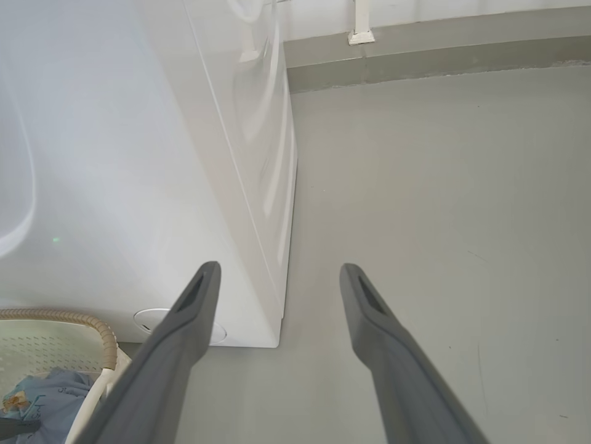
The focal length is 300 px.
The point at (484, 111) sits 662 millimetres from the camera.
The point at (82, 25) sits 106 millimetres from the camera.
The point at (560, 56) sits 736 millimetres from the camera.
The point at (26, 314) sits 300 millimetres from the camera.
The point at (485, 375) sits 332 millimetres from the camera.
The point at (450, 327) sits 373 millimetres from the camera.
